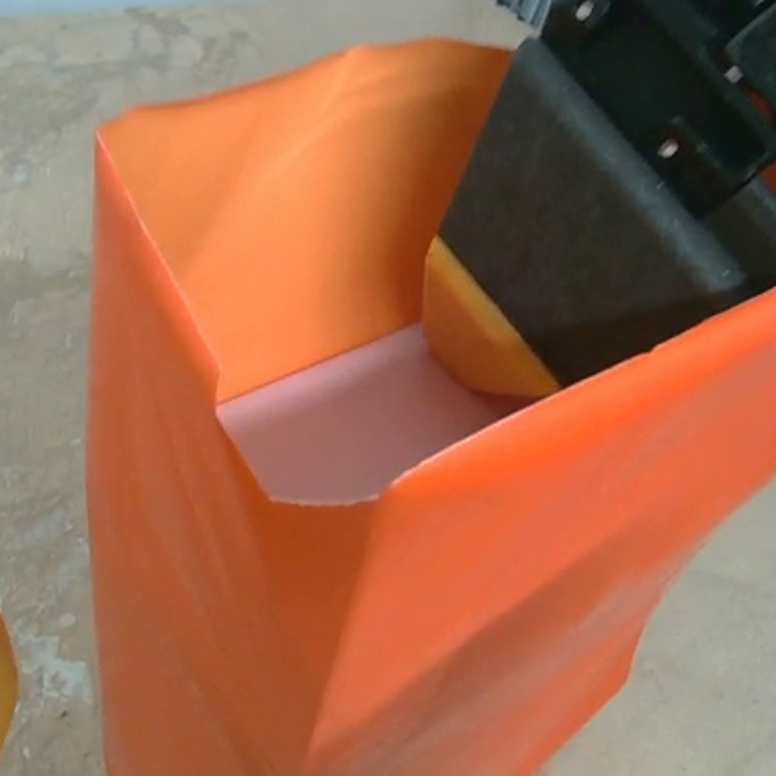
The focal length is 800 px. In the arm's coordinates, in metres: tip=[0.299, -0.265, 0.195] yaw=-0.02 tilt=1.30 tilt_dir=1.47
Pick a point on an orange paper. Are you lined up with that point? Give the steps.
Orange paper: at (365, 666)
Going straight down, the gripper lands at: (401, 629)
Error right in the picture ≈ -0.003 m
Error up in the picture ≈ -0.003 m
Picture right, in the arm's axes = (cos(yaw), sin(yaw)) = (cos(-0.02), sin(-0.02)) = (1.000, -0.020)
Picture up, in the arm's axes = (-sin(yaw), cos(yaw)) = (0.020, 1.000)
Move = error right * picture right + error up * picture up = -0.003 * (1.000, -0.020) + (-0.003) * (0.020, 1.000) = (-0.003, -0.003) m
New position = tip + move = (0.299, -0.265) + (-0.003, -0.003) = (0.296, -0.268) m
Distance to move = sqrt((-0.003)^2 + (-0.003)^2) = 0.004 m
Lined up (within 0.02 m)? 0.004 < 0.02, so yes
